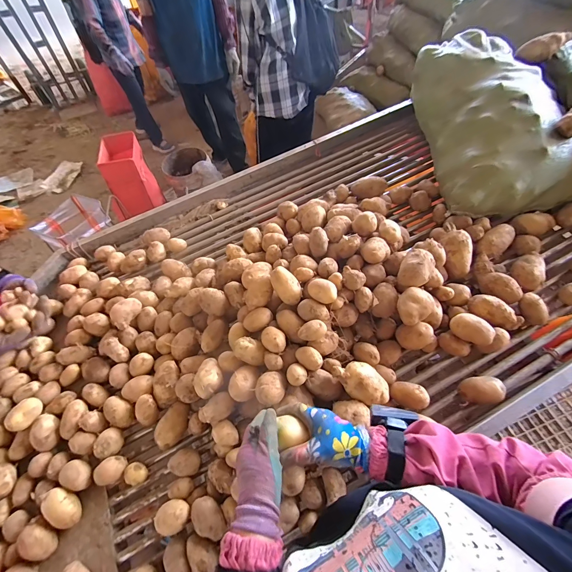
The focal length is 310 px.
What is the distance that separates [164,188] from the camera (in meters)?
2.657

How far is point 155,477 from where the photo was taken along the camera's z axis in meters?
0.648

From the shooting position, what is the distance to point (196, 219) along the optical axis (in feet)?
3.451

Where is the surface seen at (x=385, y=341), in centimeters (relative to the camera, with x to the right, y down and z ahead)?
(23.1, 12.9, 71.1)

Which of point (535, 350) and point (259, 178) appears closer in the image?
point (535, 350)

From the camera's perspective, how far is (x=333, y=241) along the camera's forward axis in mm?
800

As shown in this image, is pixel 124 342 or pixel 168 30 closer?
pixel 124 342

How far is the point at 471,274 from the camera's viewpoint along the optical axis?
82.1 cm

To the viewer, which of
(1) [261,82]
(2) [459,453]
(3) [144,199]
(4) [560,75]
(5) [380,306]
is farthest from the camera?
(3) [144,199]

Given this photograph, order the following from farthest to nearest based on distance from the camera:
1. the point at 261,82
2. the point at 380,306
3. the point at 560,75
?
the point at 261,82, the point at 560,75, the point at 380,306

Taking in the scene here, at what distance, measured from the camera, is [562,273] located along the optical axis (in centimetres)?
81.7

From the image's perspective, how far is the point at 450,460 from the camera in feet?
1.265

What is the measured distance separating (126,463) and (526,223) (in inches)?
45.24

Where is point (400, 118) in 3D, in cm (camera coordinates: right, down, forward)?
(44.4, -65.0, 118.8)

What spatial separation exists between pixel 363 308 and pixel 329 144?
748mm

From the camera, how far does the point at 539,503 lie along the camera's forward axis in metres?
0.315

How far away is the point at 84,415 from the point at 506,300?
3.332ft

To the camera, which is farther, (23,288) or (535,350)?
(23,288)

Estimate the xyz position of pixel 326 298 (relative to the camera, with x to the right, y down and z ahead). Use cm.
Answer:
(8.7, 2.7, 65.9)

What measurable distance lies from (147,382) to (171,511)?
26.3 centimetres

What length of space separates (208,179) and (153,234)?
117.5 centimetres

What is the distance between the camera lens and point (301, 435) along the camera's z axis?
18.01 inches

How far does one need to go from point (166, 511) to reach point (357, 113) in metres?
2.657
